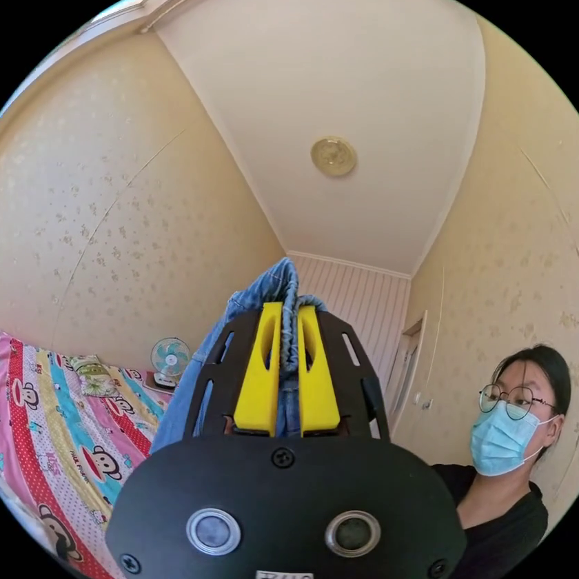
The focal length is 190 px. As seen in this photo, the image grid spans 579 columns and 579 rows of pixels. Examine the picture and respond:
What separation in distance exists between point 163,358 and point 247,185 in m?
1.997

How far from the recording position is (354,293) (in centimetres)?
272.8

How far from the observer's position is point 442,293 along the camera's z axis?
1.385m

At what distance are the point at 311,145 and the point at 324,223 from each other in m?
1.013

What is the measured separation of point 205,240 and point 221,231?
221 mm

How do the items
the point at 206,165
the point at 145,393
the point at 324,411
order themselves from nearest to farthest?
the point at 324,411, the point at 145,393, the point at 206,165

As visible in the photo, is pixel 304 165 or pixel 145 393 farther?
pixel 304 165

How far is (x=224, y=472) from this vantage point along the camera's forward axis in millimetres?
37

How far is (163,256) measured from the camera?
55.83 inches

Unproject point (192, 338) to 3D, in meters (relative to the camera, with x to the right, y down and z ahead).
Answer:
(-1.019, 0.493, 1.850)

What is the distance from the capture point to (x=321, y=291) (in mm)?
2844

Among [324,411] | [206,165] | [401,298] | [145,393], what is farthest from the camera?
[401,298]

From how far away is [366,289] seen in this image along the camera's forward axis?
270.8 cm

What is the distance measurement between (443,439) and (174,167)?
2.570 m

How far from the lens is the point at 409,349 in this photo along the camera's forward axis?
7.161ft

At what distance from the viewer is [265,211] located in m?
2.457

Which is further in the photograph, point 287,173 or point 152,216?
point 287,173

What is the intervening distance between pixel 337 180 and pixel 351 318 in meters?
1.744

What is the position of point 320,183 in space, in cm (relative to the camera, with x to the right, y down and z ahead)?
(31.7, -109.6, 183.0)

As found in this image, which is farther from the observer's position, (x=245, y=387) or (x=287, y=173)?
(x=287, y=173)

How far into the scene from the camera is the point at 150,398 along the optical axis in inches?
40.62

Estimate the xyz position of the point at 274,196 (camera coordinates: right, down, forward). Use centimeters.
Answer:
(-17.6, -111.0, 219.3)

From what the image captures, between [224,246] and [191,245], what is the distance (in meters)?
0.415
